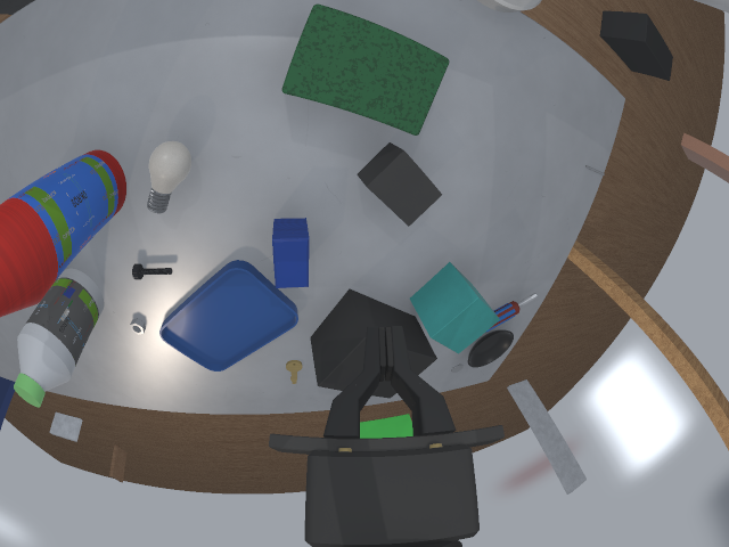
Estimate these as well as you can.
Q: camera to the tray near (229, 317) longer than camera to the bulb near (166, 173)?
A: Yes.
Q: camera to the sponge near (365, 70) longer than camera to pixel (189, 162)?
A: No.
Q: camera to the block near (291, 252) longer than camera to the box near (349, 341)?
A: No.
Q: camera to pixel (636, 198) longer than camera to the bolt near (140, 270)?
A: Yes.
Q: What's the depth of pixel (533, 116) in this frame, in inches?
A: 8.2 in.
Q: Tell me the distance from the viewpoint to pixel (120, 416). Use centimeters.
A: 137.7 cm.
